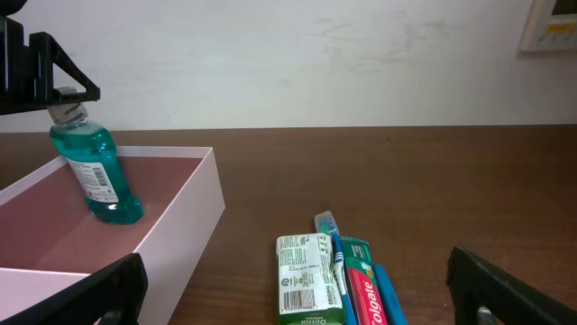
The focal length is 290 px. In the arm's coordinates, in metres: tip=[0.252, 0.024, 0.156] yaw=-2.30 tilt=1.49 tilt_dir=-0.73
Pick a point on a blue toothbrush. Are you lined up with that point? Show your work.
Blue toothbrush: pixel (325, 224)
Spot straight below the gripper: below the image
Gap right in the image ≈ 0.037 m
Gap up in the image ≈ 0.200 m
Image right, in the arm's axes = (cos(yaw), sin(yaw)) = (cos(-2.30), sin(-2.30)) = (-0.666, -0.746)
Image up, in the arm's axes = (-sin(yaw), cos(yaw)) = (0.746, -0.666)
Move = gap right · image right + gap up · image up = 0.037 · (-0.666, -0.746) + 0.200 · (0.746, -0.666) = (0.125, -0.161) m
Target = tip + move = (0.252, 0.024) + (0.125, -0.161) = (0.377, -0.137) m
Distance to move = √(0.125² + (-0.161)²) = 0.204 m
Lined up (within 0.02 m)? 0.204 ≥ 0.02, so no
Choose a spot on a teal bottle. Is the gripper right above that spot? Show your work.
Teal bottle: pixel (83, 140)
Spot straight below the gripper: below the image
Gap right in the image ≈ -0.222 m
Gap up in the image ≈ 0.217 m
Image right, in the arm's axes = (cos(yaw), sin(yaw)) = (cos(-2.30), sin(-2.30)) = (-0.666, -0.746)
Image up, in the arm's axes = (-sin(yaw), cos(yaw)) = (0.746, -0.666)
Move = gap right · image right + gap up · image up = -0.222 · (-0.666, -0.746) + 0.217 · (0.746, -0.666) = (0.310, 0.021) m
Target = tip + move = (0.252, 0.024) + (0.310, 0.021) = (0.562, 0.045) m
Distance to move = √(0.310² + 0.021²) = 0.311 m
Lined up (within 0.02 m)? 0.311 ≥ 0.02, so no
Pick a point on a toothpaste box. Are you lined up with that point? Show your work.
Toothpaste box: pixel (370, 310)
Spot straight below the gripper: below the image
Gap right in the image ≈ 0.061 m
Gap up in the image ≈ 0.084 m
Image right, in the arm's axes = (cos(yaw), sin(yaw)) = (cos(-2.30), sin(-2.30)) = (-0.666, -0.746)
Image up, in the arm's axes = (-sin(yaw), cos(yaw)) = (0.746, -0.666)
Move = gap right · image right + gap up · image up = 0.061 · (-0.666, -0.746) + 0.084 · (0.746, -0.666) = (0.022, -0.101) m
Target = tip + move = (0.252, 0.024) + (0.022, -0.101) = (0.274, -0.077) m
Distance to move = √(0.022² + (-0.101)²) = 0.103 m
Lined up (within 0.02 m)? 0.103 ≥ 0.02, so no
